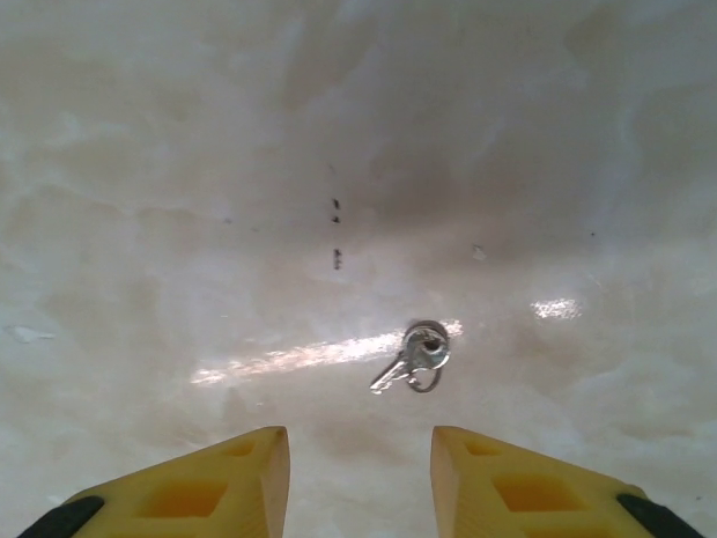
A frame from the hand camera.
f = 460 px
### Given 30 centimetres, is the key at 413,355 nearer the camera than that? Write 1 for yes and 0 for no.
1

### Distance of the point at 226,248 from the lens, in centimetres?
13.5 centimetres.

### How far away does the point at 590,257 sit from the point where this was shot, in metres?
0.123 metres.

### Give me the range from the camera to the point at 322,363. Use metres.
0.145 metres.

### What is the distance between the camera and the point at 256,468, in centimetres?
7.2 centimetres.

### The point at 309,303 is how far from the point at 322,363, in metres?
0.021 metres.

